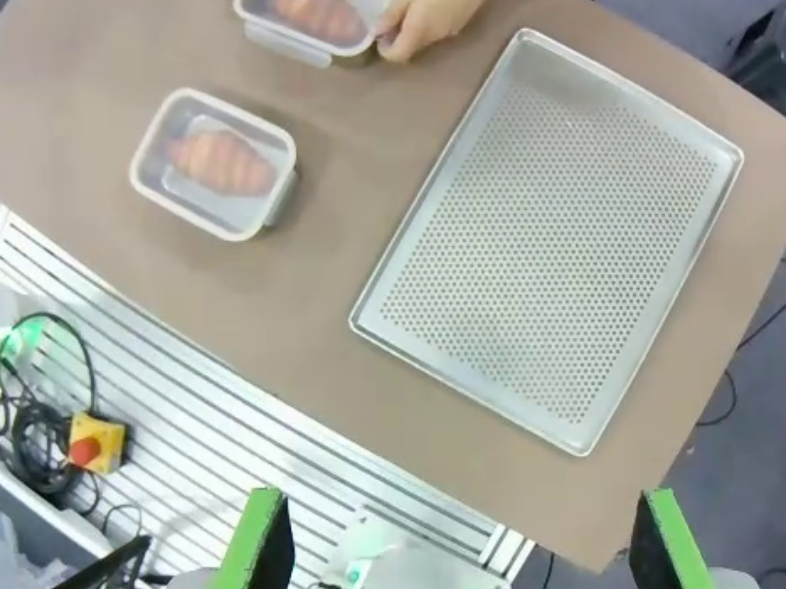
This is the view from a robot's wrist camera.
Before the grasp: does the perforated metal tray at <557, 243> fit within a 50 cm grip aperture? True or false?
True
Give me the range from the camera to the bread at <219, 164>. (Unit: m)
Approx. 0.64 m
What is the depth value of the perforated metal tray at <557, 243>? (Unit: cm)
Approx. 67 cm
